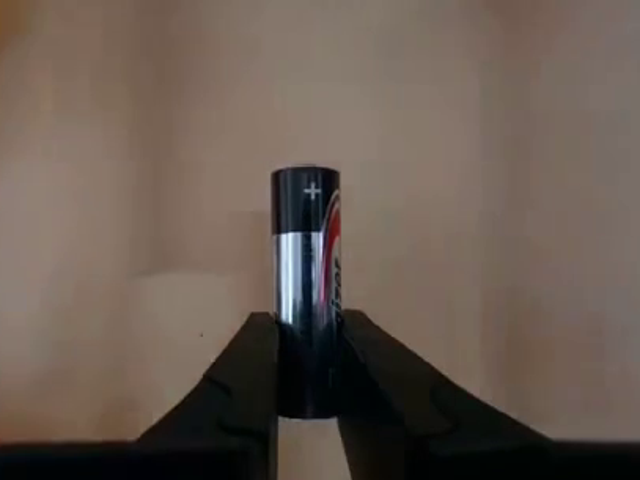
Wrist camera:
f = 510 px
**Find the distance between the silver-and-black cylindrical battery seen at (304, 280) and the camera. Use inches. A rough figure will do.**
4 in.

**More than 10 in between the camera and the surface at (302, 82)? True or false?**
False.

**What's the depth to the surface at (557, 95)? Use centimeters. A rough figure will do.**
18 cm.

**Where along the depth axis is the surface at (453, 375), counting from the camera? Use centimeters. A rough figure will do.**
18 cm.

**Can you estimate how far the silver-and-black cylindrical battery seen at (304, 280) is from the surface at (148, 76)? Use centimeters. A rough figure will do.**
14 cm.

